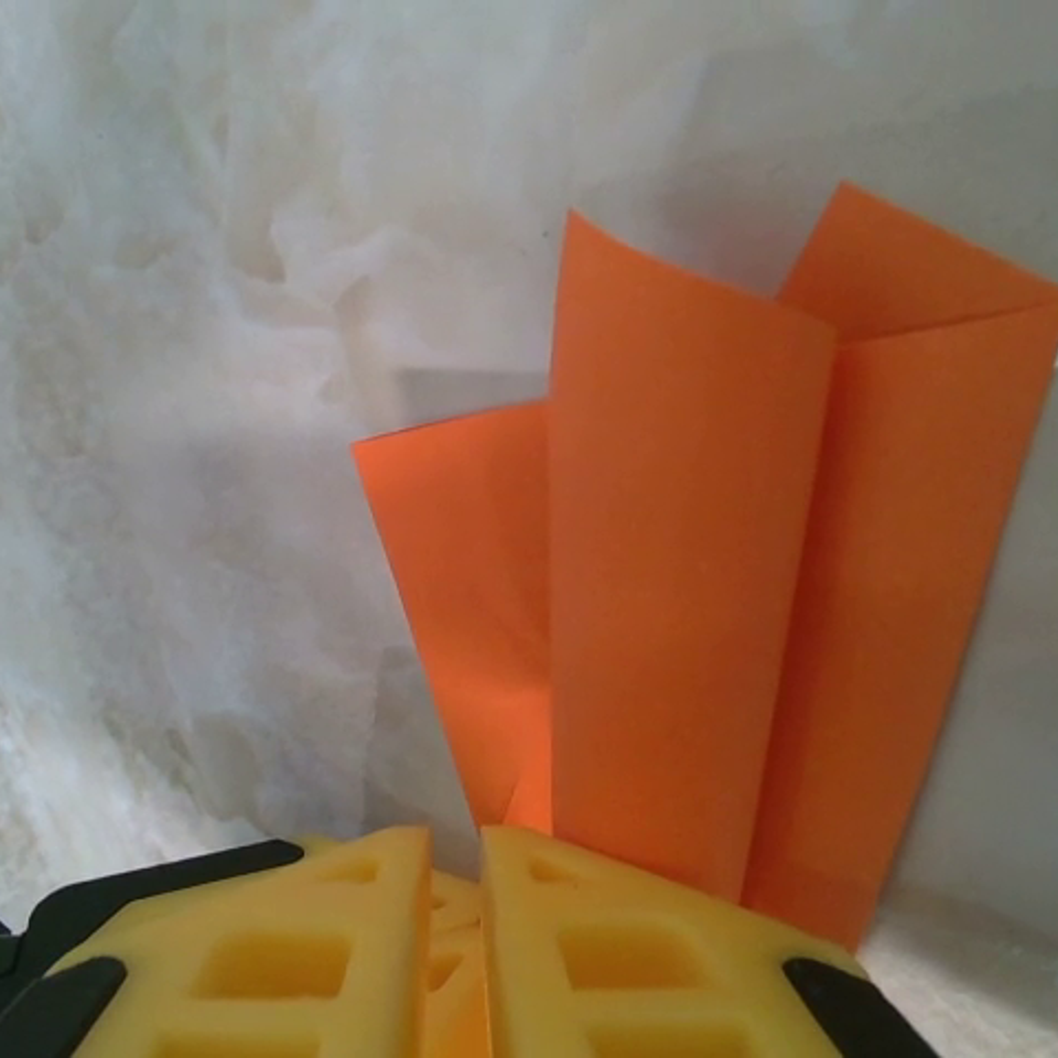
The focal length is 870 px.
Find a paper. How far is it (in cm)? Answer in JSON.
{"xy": [904, 501], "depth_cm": 7.0}
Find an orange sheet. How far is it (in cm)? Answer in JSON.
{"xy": [953, 331], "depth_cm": 6.6}
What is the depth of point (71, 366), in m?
0.177
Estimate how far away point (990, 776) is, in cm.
7.4
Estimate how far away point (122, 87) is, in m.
0.136
